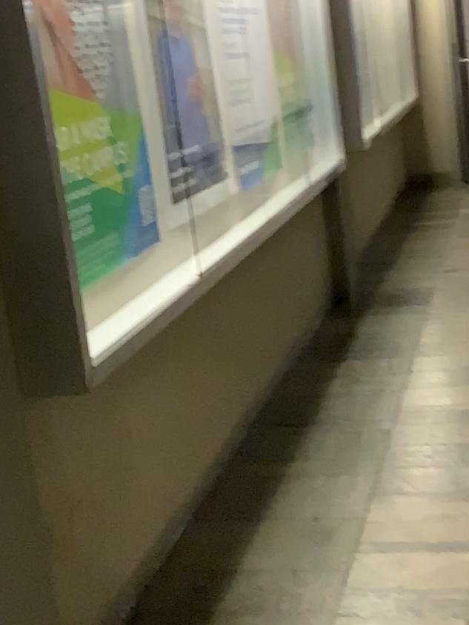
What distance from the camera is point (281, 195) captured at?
4631 millimetres

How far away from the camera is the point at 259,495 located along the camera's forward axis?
3880 mm

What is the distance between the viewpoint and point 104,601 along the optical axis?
3.02 m

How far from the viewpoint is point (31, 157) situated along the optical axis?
98.3 inches

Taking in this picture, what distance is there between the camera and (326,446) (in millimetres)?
4250

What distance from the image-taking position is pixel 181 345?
3629mm

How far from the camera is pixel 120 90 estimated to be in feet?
10.8

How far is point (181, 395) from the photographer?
12.0 ft
